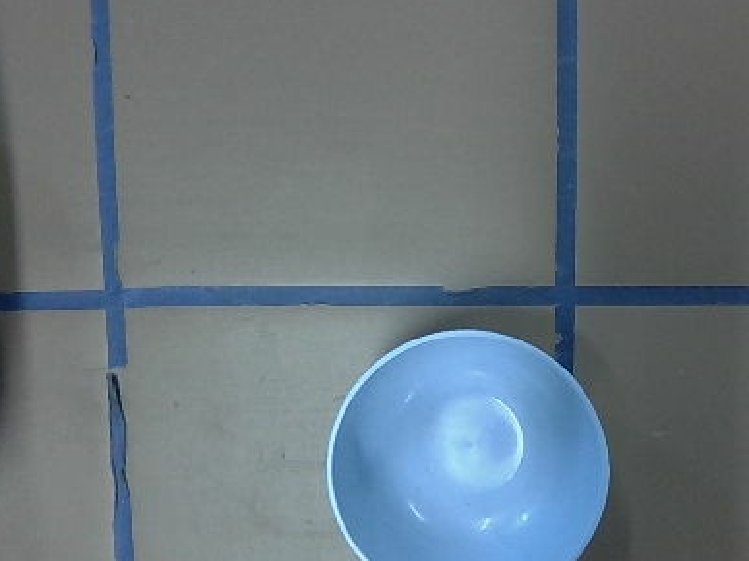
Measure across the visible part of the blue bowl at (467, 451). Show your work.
Real span ≈ 14.1 cm
Opposite edges: (328, 469), (608, 469)
Span in pixels = 608 − 328 = 280 px
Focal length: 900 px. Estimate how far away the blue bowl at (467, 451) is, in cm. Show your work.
Depth = focal length × real span ÷ span in pixels = 900 × 14.1 ÷ 280 = 45.3 cm
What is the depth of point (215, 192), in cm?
47.7
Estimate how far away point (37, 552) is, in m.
0.505
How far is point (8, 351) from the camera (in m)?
0.492
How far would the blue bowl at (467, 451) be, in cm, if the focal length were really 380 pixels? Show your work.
Depth = focal length × real span ÷ span in pixels = 380 × 14.1 ÷ 280 = 19.1 cm
